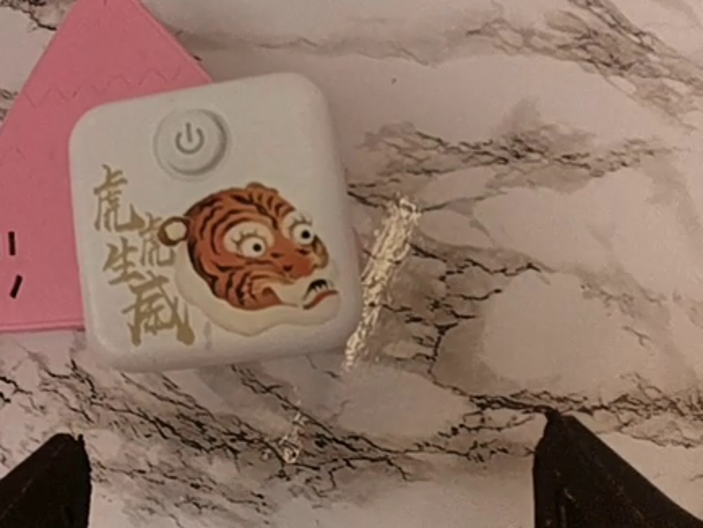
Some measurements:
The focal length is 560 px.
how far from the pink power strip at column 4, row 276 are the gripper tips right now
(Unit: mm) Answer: 122 millimetres
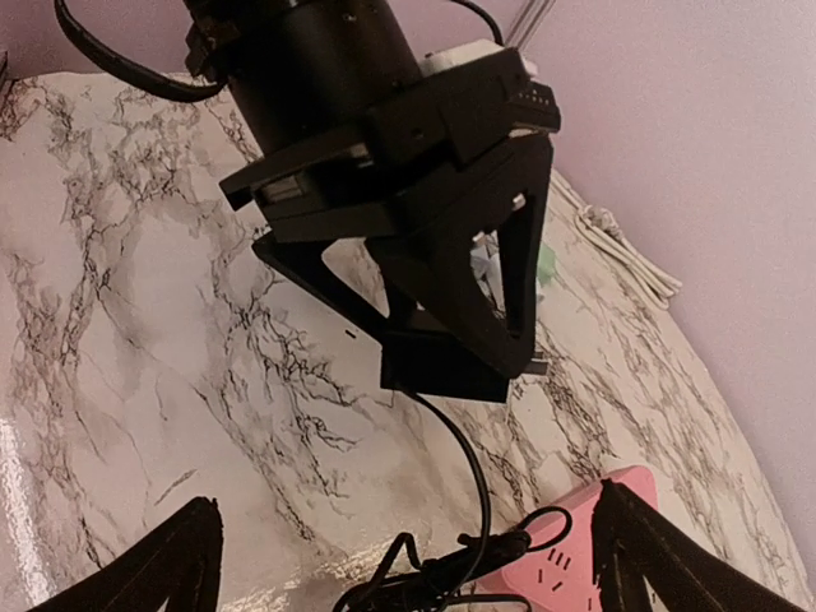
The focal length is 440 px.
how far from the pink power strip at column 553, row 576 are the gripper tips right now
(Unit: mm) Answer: 163 millimetres
